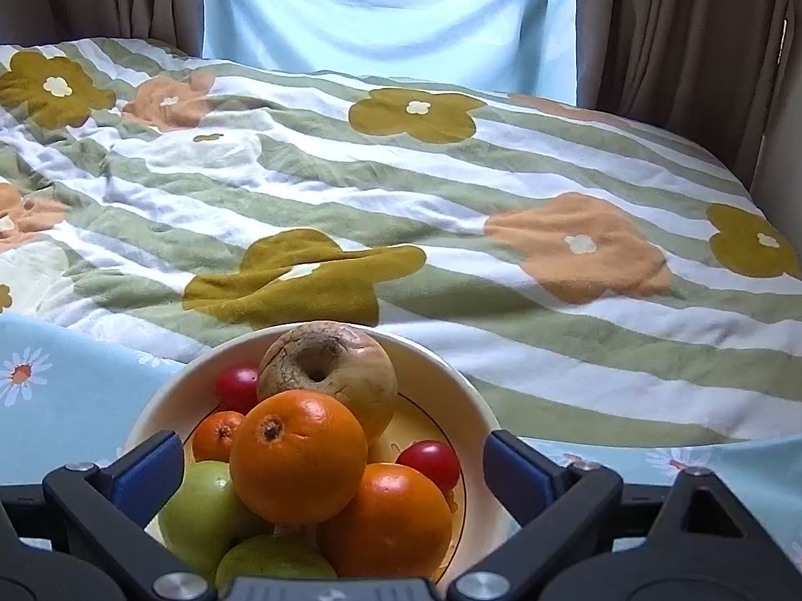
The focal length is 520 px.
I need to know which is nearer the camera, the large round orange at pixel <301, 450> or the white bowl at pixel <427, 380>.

From the camera's viewpoint, the closer of the large round orange at pixel <301, 450> and the white bowl at pixel <427, 380> is the large round orange.

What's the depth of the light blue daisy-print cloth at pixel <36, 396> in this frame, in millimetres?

The distance from the camera to the light blue daisy-print cloth at pixel <36, 396> is 319 mm.

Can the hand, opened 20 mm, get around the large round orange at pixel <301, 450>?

nope

